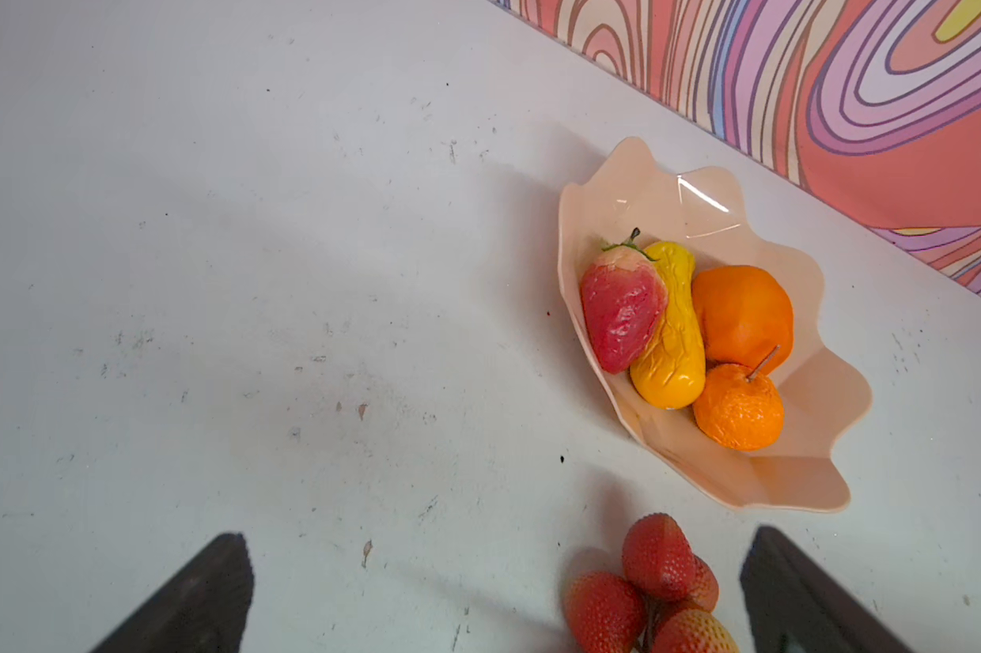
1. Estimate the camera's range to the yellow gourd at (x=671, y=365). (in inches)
13.3 in or so.
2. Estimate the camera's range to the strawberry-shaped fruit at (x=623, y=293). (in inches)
12.8 in or so.
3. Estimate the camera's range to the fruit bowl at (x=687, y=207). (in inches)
16.9 in or so.
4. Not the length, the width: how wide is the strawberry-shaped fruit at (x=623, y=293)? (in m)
Somewhere near 0.054 m.
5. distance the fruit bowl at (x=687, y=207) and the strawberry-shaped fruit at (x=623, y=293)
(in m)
Looks like 0.142 m.
